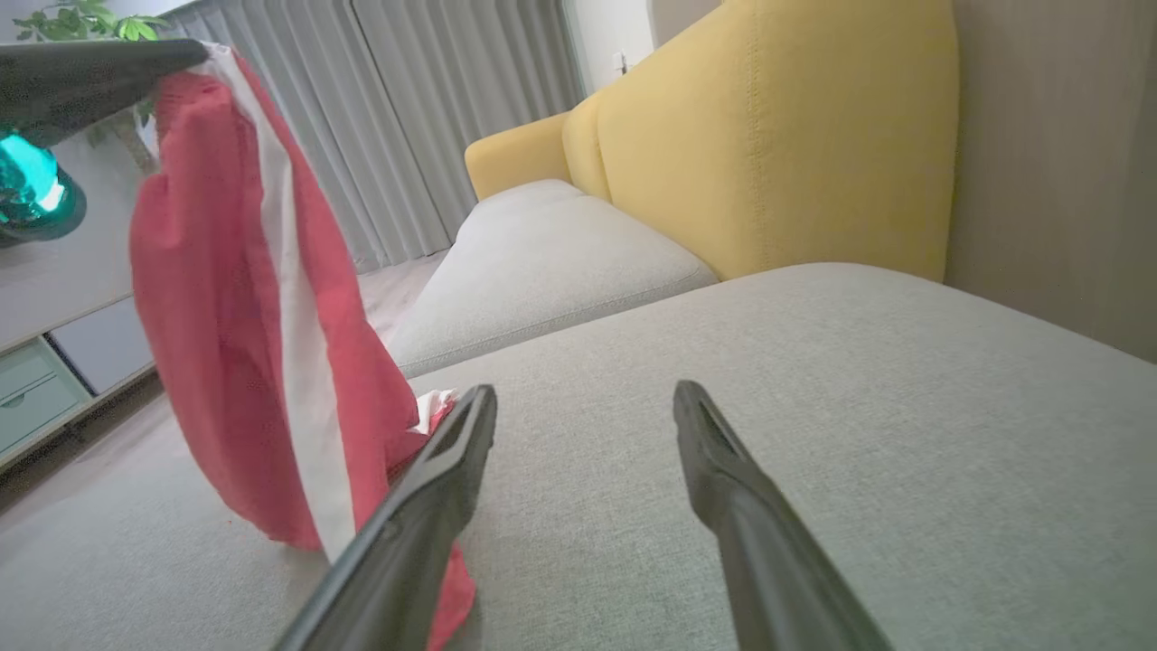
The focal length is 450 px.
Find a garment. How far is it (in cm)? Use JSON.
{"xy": [291, 396], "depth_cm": 19.9}
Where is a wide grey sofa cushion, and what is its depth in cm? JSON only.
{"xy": [556, 263], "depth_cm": 79.6}
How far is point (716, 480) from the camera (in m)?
0.079
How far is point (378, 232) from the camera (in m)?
3.621
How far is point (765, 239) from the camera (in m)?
0.615
